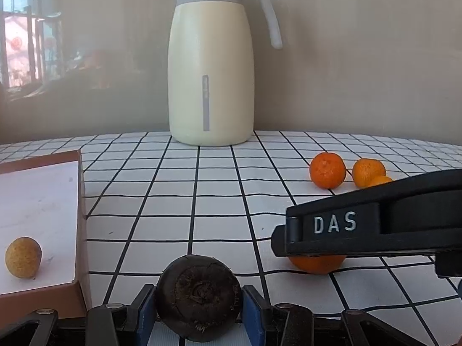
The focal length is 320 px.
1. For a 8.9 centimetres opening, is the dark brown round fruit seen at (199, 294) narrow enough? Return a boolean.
True
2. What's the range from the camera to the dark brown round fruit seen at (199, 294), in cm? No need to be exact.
14 centimetres.
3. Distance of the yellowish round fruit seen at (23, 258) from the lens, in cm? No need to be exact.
18 centimetres.
